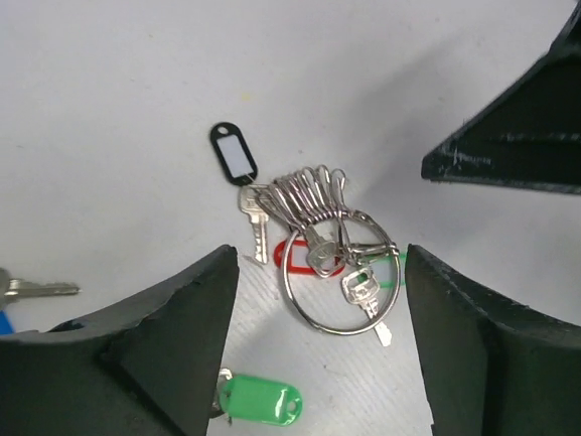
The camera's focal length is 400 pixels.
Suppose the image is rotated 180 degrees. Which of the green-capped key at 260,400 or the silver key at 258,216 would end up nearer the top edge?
The green-capped key

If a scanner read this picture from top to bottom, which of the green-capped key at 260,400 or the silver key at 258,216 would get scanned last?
The green-capped key

